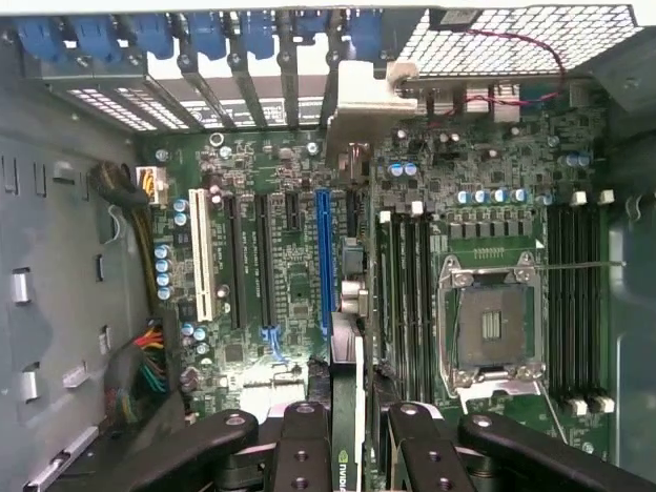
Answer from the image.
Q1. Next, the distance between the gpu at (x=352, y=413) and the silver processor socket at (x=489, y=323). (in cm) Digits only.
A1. 19.4

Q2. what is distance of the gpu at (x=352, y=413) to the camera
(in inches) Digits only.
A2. 5.2

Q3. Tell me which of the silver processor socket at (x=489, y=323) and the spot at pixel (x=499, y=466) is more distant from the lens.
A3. silver processor socket at (x=489, y=323)

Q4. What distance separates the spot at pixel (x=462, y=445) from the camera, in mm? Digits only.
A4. 96

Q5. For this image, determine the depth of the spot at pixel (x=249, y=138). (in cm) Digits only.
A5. 27.9

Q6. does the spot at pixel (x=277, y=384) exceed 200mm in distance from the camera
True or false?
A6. true

